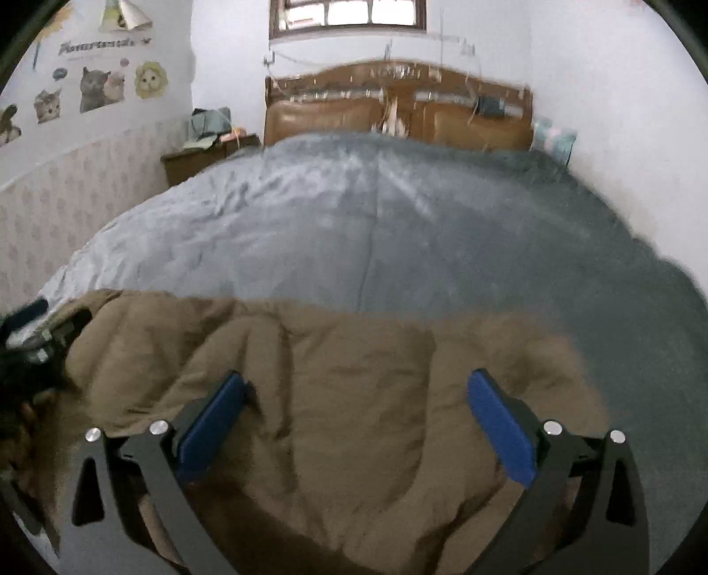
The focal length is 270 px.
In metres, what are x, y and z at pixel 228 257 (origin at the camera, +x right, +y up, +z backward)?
(-0.205, 0.059, -0.424)

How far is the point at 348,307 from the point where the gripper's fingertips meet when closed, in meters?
0.201

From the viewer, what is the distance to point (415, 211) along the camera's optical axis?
0.589 meters

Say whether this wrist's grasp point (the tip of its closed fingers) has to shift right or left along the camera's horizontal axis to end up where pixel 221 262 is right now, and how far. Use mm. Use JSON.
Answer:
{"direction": "left", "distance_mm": 213}

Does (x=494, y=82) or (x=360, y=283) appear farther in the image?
(x=494, y=82)

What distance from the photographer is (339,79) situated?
142.8cm

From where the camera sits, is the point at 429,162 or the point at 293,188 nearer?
the point at 293,188

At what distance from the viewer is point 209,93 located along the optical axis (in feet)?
5.133

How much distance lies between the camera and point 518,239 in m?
0.489

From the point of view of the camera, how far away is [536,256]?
1.435 ft

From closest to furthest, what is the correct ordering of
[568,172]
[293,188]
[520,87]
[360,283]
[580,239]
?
[360,283] → [580,239] → [293,188] → [568,172] → [520,87]

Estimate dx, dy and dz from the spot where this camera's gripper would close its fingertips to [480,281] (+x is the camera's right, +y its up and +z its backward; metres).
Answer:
(0.188, 0.053, -0.246)

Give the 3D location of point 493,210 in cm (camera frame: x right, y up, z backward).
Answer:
(36.1, 21.2, -61.5)

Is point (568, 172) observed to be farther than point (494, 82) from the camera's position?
No

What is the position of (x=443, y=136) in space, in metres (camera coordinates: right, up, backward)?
(0.544, 0.935, -1.390)

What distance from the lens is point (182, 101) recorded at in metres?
1.495

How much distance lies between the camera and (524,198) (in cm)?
71.5

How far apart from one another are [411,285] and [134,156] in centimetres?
197.7

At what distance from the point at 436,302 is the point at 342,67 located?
1853 mm

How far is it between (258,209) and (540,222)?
0.702 m

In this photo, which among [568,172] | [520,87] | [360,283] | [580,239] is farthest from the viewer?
[520,87]

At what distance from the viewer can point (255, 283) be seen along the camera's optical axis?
36.8 cm

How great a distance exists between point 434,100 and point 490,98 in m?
0.380

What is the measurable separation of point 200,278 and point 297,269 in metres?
0.153

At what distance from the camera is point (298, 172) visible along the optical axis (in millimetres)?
879

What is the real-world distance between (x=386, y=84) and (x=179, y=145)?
1.623m
